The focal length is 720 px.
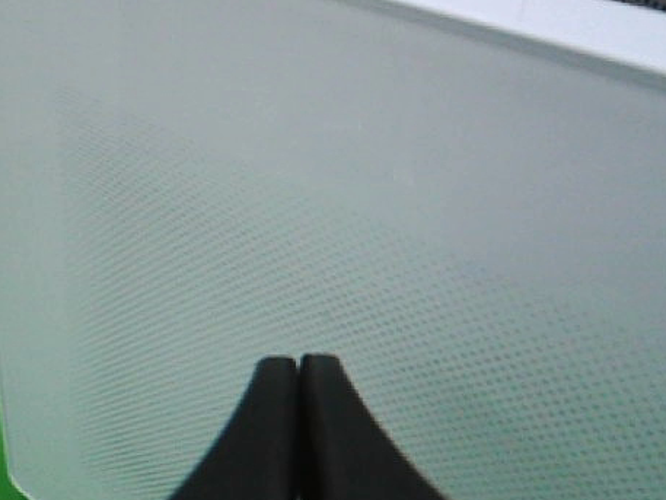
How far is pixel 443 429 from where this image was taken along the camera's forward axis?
6.26 inches

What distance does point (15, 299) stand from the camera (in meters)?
0.234

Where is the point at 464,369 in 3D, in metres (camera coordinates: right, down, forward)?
(0.027, 0.024, 0.149)

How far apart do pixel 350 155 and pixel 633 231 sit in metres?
0.052

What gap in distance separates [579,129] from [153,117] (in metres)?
0.094

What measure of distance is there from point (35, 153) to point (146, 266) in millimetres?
44

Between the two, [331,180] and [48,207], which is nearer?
[331,180]

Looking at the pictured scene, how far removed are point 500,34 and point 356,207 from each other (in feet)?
0.149

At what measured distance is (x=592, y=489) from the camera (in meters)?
0.145

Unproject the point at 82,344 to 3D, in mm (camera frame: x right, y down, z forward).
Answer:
(-78, 30, 223)

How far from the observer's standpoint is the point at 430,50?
0.124 m

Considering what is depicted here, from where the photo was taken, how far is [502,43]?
0.117 meters

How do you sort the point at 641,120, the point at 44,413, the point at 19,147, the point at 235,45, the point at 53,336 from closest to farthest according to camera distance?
the point at 641,120 → the point at 235,45 → the point at 19,147 → the point at 53,336 → the point at 44,413

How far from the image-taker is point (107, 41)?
161 millimetres

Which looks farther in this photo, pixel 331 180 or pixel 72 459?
pixel 72 459

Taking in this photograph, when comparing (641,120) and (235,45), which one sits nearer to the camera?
(641,120)

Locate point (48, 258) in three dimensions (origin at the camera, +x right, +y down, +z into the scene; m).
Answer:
(-0.085, 0.003, 0.213)

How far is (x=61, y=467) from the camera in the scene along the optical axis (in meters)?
0.271

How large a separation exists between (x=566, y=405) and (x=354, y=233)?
52 millimetres

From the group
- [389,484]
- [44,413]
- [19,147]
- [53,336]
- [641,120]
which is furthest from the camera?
[44,413]

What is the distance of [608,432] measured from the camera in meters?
0.138

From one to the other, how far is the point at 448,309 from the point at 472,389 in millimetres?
18

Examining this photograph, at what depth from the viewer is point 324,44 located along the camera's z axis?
0.133 meters
